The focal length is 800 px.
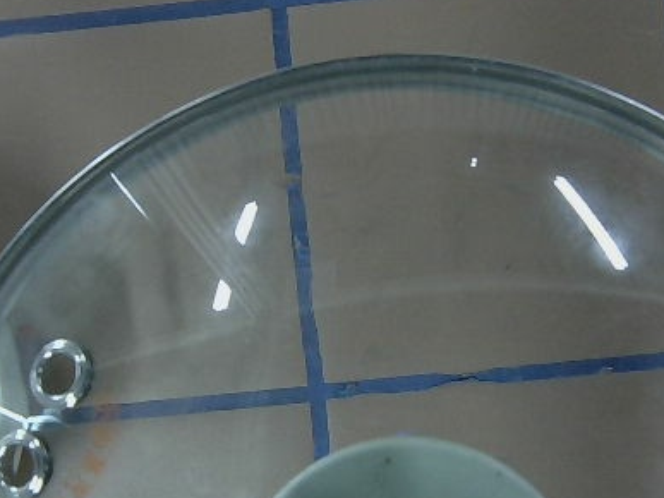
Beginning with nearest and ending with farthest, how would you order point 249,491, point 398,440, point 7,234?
point 398,440, point 249,491, point 7,234

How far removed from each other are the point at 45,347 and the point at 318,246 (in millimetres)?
253

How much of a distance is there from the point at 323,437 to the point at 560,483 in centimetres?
14.6

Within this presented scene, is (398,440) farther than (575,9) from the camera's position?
No

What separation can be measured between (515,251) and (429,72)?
0.901ft

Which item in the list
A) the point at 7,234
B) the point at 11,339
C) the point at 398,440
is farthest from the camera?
the point at 7,234

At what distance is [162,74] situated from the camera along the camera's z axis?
1.607 feet

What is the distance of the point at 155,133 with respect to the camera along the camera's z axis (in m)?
0.20

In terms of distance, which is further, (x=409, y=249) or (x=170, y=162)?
(x=409, y=249)

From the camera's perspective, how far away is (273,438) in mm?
470

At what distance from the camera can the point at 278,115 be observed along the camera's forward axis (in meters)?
0.21

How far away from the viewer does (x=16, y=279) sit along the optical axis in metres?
0.20

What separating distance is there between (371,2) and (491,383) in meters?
0.24

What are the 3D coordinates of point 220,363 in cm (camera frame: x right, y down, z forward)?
(-6.7, 6.8, 47.4)

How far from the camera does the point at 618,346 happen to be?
0.47 metres

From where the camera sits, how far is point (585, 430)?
474 mm

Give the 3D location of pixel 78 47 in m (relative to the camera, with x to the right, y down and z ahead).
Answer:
(-0.152, -0.121, 0.492)

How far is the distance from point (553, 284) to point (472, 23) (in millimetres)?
163

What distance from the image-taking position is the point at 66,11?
0.49 m

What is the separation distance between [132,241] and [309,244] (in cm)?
24.1

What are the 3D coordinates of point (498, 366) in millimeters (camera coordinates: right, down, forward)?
(101, 71, 478)

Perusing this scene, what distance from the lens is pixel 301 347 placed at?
18.84 inches

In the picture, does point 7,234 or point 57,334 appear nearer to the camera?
point 57,334
